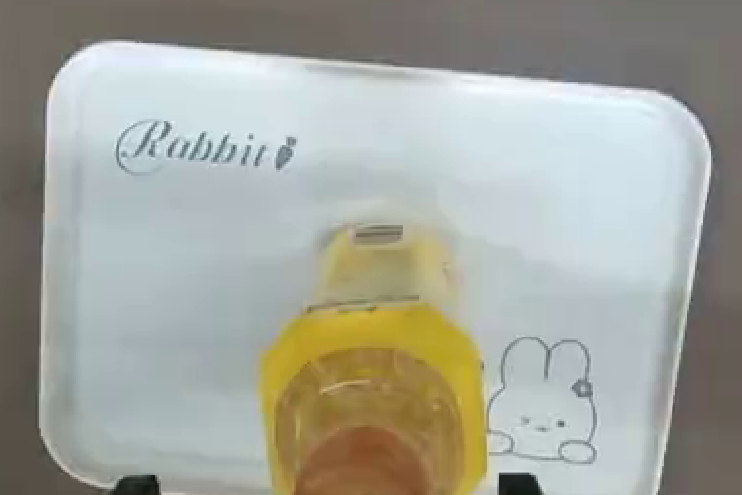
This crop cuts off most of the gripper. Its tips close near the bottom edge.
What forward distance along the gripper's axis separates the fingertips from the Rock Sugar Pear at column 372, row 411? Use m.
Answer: 0.02
